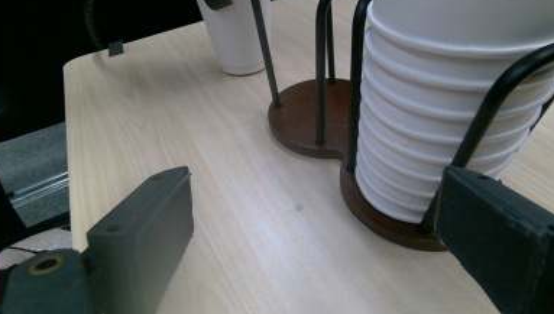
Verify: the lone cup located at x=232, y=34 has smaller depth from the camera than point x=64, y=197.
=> yep
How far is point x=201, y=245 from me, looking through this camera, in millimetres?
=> 211 millimetres from the camera.
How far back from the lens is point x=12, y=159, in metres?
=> About 1.42 metres.
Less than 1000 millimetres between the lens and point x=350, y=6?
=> yep
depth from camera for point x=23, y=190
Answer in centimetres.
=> Approximately 127 centimetres.
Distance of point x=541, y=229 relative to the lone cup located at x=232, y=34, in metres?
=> About 0.32 metres apart.
